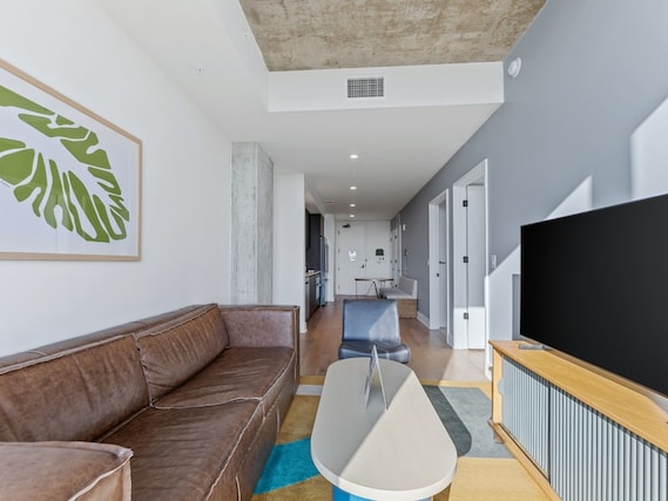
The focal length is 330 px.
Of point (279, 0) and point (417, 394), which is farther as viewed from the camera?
point (279, 0)

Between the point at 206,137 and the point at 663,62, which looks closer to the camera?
the point at 663,62

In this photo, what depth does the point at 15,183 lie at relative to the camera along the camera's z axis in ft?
4.28

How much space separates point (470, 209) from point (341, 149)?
1.80 metres

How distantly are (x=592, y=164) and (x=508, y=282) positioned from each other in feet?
3.98

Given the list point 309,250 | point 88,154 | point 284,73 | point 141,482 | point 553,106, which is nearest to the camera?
point 141,482

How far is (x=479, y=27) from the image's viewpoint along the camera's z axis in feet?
8.13

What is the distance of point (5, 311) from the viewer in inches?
50.6

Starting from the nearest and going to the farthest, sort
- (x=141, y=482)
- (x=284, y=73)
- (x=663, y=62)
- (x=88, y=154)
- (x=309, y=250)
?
(x=141, y=482)
(x=663, y=62)
(x=88, y=154)
(x=284, y=73)
(x=309, y=250)

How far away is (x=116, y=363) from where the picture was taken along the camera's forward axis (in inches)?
56.7

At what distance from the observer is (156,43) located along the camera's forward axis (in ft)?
6.79

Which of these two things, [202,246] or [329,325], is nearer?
[202,246]

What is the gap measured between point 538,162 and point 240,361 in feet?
8.03

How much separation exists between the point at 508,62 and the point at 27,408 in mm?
3619

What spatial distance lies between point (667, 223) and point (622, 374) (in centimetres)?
58

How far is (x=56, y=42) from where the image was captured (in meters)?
1.53

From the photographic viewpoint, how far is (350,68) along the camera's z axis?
2.97 metres

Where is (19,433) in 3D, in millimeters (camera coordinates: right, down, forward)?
(-960, 559, 996)

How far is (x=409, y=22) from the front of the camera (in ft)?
7.90

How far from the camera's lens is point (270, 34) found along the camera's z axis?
8.29 feet

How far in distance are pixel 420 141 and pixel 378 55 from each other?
1.17 metres

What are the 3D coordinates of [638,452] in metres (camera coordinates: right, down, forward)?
(0.97, 0.65, 1.08)

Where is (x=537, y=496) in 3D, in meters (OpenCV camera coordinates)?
(0.96, 1.16, 1.58)
